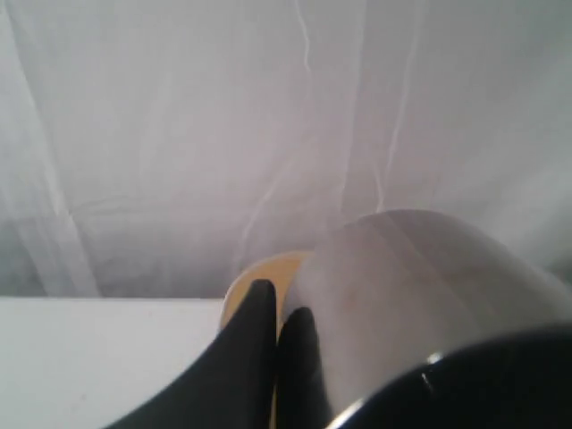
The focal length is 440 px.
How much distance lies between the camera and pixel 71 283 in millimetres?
522

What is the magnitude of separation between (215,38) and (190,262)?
256 mm

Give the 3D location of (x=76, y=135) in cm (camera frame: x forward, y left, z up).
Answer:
(40.2, 18.8, 5.4)

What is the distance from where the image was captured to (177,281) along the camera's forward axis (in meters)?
0.522

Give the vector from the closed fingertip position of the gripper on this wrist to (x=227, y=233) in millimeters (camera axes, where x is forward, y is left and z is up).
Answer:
(357, 64, -11)

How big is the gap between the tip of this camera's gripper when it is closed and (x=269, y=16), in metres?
0.282

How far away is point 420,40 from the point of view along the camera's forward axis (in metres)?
0.357

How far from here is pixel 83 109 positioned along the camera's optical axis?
15.21 inches

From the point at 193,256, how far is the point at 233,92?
0.205 meters

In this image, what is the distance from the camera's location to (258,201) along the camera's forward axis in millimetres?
451

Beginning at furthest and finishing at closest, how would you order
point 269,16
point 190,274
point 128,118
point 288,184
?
1. point 190,274
2. point 288,184
3. point 128,118
4. point 269,16

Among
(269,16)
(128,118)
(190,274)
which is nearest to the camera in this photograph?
(269,16)

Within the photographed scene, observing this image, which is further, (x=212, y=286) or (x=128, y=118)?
(x=212, y=286)

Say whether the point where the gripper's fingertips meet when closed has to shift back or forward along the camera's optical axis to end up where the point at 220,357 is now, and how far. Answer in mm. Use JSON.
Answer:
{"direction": "back", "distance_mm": 40}

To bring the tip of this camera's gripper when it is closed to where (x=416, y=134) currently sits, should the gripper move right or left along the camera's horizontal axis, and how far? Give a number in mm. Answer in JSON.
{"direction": "right", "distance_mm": 120}

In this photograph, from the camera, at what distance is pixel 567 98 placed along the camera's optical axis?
0.390m

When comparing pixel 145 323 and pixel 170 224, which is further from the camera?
pixel 170 224

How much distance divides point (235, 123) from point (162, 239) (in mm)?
166

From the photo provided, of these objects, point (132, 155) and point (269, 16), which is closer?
point (269, 16)

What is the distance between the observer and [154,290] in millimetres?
532

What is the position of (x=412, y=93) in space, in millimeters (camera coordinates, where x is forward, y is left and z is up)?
(383, -111, 88)

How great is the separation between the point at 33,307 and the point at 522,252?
515 millimetres

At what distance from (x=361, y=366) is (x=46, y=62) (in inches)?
14.94

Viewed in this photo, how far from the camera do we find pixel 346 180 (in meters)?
0.438

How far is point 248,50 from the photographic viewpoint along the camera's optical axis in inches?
14.11

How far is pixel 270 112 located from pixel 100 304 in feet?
0.809

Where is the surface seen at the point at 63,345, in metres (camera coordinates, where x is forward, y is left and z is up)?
(0.390, 0.194, -0.132)
